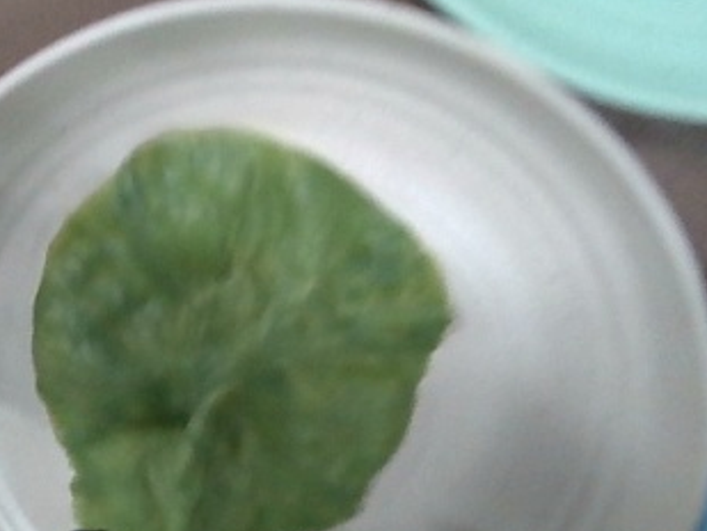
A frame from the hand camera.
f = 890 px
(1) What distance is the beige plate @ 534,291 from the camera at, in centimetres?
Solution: 20.9 centimetres.
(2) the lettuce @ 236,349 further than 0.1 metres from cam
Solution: Yep.
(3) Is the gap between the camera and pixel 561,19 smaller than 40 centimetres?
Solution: Yep.
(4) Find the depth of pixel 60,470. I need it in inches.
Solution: 8.7 inches.
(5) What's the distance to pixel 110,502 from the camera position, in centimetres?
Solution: 19.3 centimetres.
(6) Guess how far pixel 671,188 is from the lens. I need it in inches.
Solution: 8.3 inches.
